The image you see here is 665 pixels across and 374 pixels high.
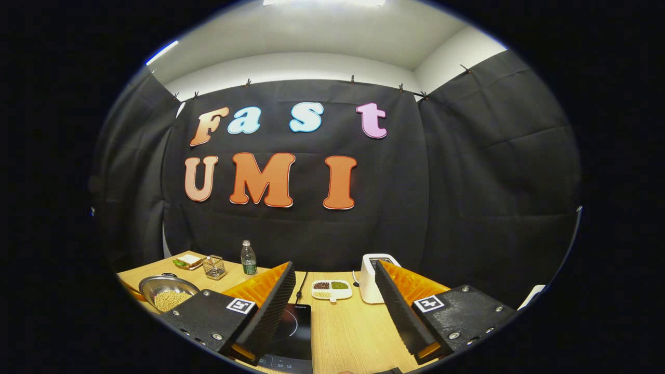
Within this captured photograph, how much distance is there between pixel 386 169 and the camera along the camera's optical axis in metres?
0.947

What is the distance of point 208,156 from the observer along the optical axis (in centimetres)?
82.8

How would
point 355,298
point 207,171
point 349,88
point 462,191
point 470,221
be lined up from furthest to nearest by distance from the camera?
point 349,88 > point 207,171 > point 462,191 > point 470,221 > point 355,298

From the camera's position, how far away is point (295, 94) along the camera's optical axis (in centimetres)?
92.5

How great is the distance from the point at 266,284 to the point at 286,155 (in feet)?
2.866

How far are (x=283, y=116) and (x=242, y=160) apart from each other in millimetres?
403

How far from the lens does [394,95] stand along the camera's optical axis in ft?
3.298

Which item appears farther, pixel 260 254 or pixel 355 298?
pixel 260 254

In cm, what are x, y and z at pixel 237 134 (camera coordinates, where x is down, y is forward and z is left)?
(-41.0, 86.3, 61.0)

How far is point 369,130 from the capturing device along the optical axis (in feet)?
3.114

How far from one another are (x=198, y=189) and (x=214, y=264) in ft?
1.941

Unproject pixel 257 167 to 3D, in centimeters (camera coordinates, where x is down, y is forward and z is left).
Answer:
(-15.5, 86.5, 43.3)

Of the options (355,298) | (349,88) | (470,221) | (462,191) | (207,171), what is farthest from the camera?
(349,88)

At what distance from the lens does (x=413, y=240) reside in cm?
91.3

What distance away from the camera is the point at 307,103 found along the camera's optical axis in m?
0.929

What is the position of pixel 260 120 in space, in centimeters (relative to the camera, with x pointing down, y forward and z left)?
(-51.1, 88.9, 46.3)

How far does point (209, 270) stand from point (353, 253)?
31.08 inches

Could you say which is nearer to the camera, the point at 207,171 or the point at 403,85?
the point at 207,171

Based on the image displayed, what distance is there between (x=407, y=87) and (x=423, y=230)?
4.321 feet

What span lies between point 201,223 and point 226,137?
2.127ft

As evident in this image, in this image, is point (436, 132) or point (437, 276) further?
point (436, 132)

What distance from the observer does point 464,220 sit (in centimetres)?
66.6

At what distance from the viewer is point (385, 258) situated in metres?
0.587
